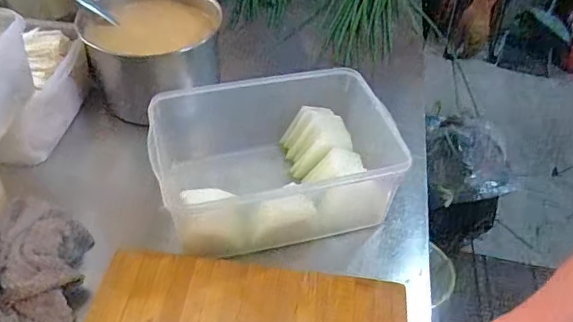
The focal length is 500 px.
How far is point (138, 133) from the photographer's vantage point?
710 mm

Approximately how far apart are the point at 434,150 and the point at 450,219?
0.218m

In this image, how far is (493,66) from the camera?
219.7cm

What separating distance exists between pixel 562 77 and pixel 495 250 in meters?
1.215

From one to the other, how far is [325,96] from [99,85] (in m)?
0.324

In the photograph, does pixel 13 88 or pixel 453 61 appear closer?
pixel 13 88

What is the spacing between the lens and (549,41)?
2.367 metres

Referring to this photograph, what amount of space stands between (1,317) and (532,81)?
2.436m

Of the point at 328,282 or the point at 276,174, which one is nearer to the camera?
the point at 328,282

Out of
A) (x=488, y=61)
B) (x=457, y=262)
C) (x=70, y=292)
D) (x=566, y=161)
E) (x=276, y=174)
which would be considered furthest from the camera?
(x=488, y=61)

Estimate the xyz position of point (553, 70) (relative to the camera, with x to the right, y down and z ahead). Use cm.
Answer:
(126.5, -42.2, 245.1)

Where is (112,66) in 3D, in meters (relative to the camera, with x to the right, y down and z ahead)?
(-0.242, -0.130, 0.694)

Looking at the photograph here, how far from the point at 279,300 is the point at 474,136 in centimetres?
99.5

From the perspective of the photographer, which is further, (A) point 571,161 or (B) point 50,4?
(A) point 571,161

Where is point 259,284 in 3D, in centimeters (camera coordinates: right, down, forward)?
(-2.8, 12.6, 49.3)

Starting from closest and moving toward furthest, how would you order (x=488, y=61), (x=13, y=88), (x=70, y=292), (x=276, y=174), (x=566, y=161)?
(x=70, y=292), (x=13, y=88), (x=276, y=174), (x=566, y=161), (x=488, y=61)

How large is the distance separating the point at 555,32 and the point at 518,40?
0.749 feet

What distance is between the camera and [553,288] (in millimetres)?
306

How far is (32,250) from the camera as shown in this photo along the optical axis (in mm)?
505

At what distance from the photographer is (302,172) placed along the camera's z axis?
2.037 ft

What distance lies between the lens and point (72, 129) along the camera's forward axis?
665 millimetres

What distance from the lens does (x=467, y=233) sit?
141.4cm

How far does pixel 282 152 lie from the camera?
2.243 feet
